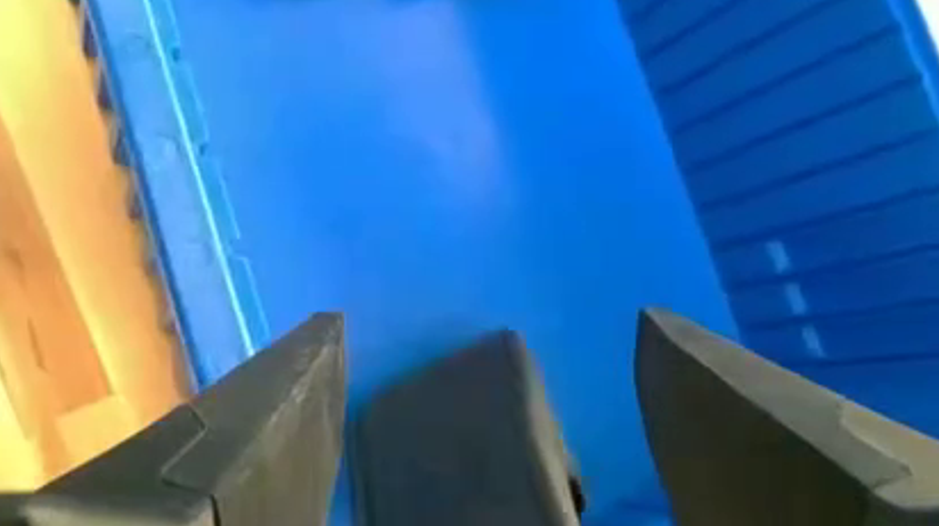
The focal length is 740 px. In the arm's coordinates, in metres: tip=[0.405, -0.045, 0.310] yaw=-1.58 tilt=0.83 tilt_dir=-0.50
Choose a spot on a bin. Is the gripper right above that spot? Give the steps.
Bin: pixel (536, 133)
Going straight down, the gripper lands at: (164, 438)
Error right in the picture ≈ 0.236 m
Error up in the picture ≈ 0.221 m
Picture right, in the arm's axes = (cos(yaw), sin(yaw)) = (cos(-1.58), sin(-1.58)) = (-0.009, -1.000)
Picture up, in the arm's axes = (-sin(yaw), cos(yaw)) = (1.000, -0.009)
Move = error right × picture right + error up × picture up = 0.236 × (-0.009, -1.000) + 0.221 × (1.000, -0.009) = (0.219, -0.238) m
Target = tip + move = (0.405, -0.045) + (0.219, -0.238) = (0.624, -0.283) m
Length of the move = √(0.219² + (-0.238)²) = 0.323 m
Lined up (within 0.02 m)? 0.323 ≥ 0.02, so no
